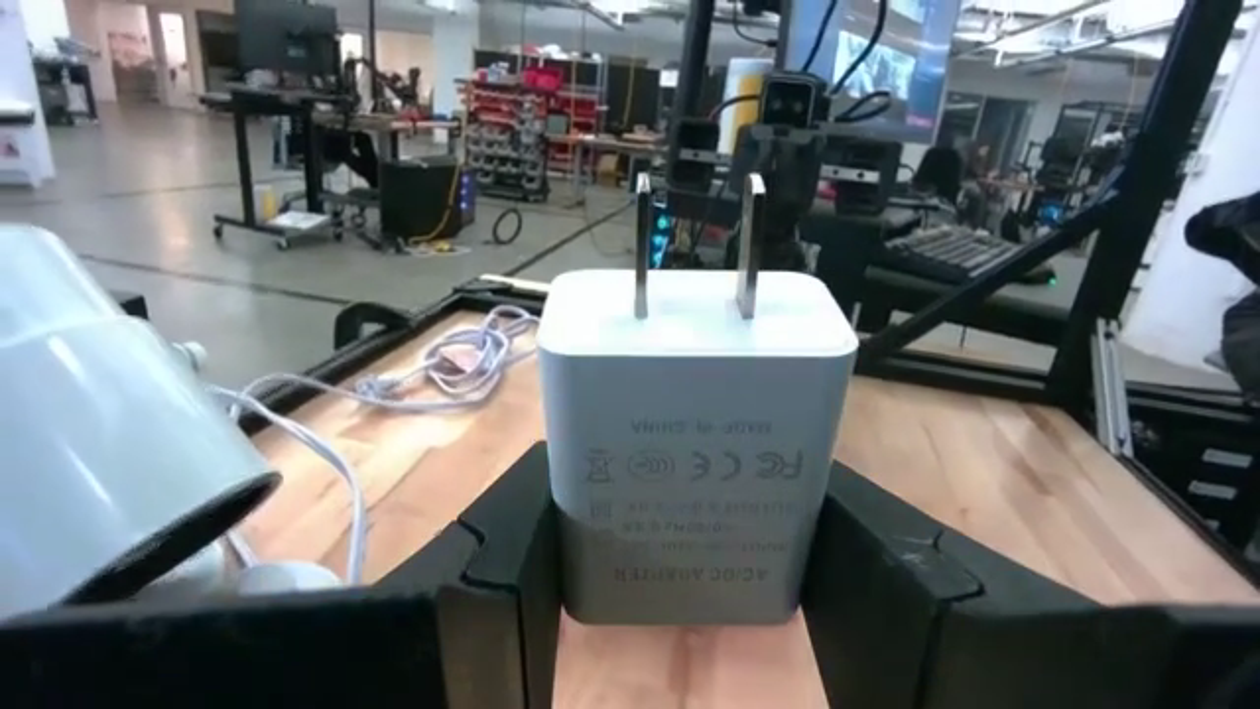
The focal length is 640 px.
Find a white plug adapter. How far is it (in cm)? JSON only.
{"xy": [697, 444], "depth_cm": 7.7}
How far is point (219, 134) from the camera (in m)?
5.11
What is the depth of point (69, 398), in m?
0.24
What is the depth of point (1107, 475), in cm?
56.4
